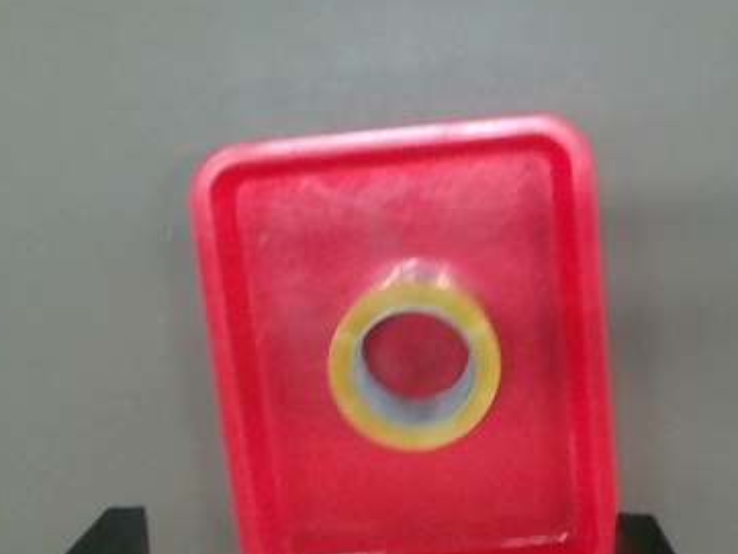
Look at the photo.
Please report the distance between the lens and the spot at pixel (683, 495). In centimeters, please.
About 56.8 cm.
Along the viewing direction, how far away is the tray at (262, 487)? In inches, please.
About 22.7 in.
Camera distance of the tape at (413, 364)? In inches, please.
I'd estimate 22.4 in.
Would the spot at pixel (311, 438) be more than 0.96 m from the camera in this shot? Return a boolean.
False
